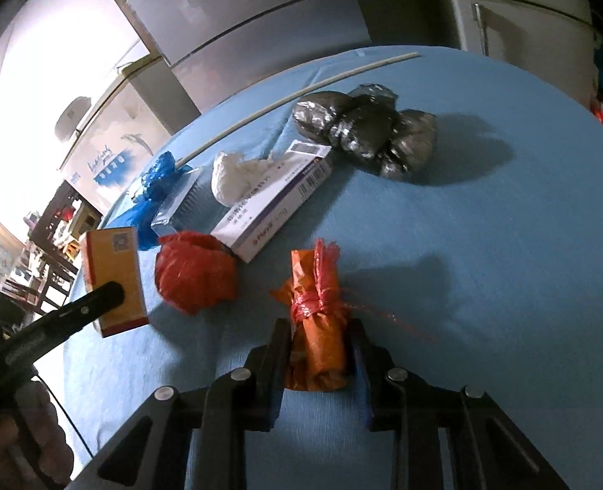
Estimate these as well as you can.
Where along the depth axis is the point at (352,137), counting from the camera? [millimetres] Roughly 161 mm
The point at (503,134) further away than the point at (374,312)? Yes
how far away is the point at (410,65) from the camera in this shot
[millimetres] Roughly 294 mm
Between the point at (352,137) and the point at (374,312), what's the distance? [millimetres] Roughly 113 mm
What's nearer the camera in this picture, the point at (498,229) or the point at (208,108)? The point at (498,229)
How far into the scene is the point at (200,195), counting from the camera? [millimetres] Roughly 219 mm
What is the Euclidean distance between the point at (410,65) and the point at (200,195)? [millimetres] Roughly 347 mm
